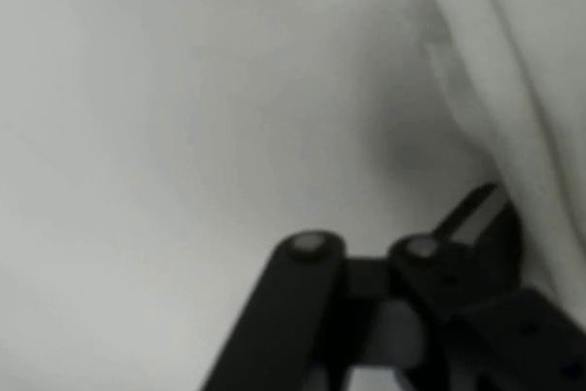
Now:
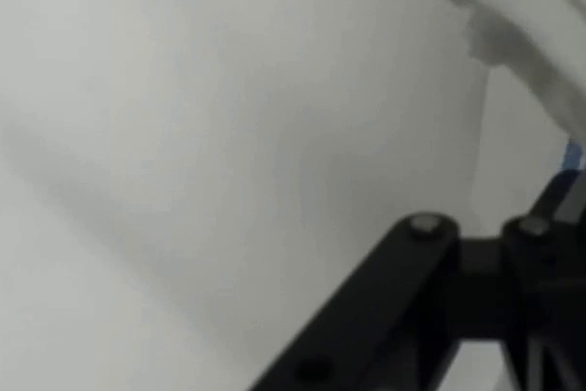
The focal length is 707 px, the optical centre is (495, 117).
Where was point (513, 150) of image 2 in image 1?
out of view
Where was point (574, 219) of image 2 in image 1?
on the gripper
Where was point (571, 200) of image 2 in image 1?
on the gripper
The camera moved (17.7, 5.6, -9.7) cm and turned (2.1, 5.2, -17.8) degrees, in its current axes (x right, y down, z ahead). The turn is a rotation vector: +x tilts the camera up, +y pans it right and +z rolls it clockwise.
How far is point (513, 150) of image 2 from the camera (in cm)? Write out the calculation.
In image 1: out of view, so can't triangulate
Depth by eye ≈ 29.6 cm
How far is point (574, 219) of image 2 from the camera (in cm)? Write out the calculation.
In image 1: it moves with the camera, so can't triangulate
Depth by eye ≈ 13.0 cm
